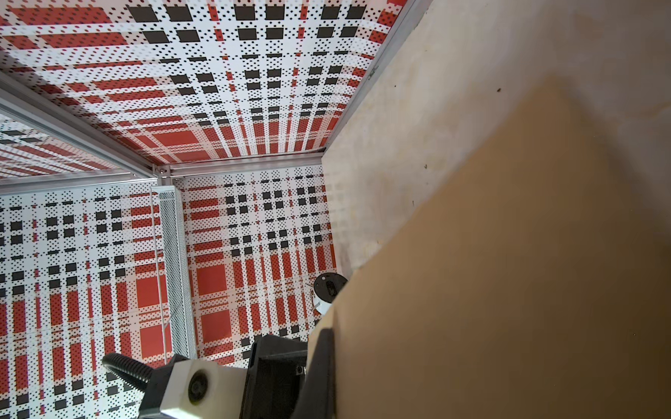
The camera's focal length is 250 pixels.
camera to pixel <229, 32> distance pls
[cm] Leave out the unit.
29.9
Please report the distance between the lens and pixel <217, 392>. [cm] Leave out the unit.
21.1
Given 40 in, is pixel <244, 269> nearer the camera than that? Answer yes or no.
yes
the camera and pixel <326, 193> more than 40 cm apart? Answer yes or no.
yes
